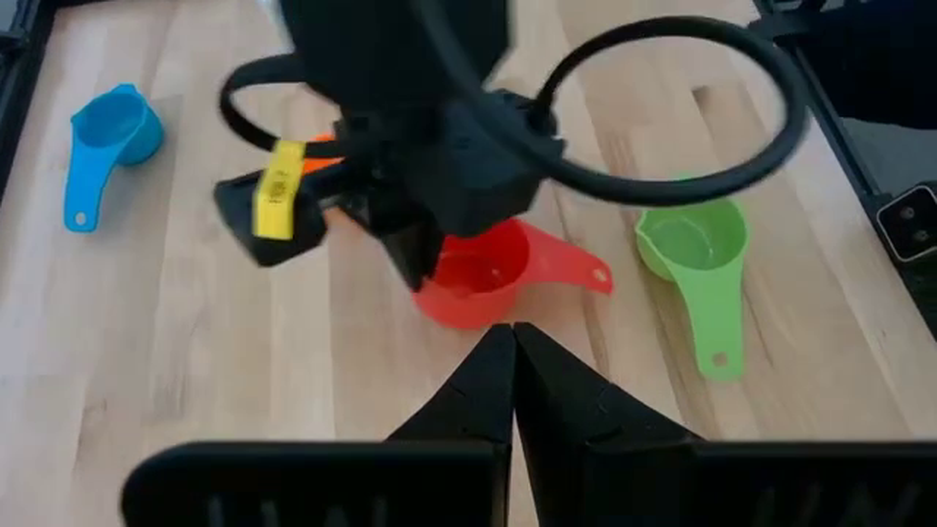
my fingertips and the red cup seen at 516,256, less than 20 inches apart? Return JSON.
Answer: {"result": true}
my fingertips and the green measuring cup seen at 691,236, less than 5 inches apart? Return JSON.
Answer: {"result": false}
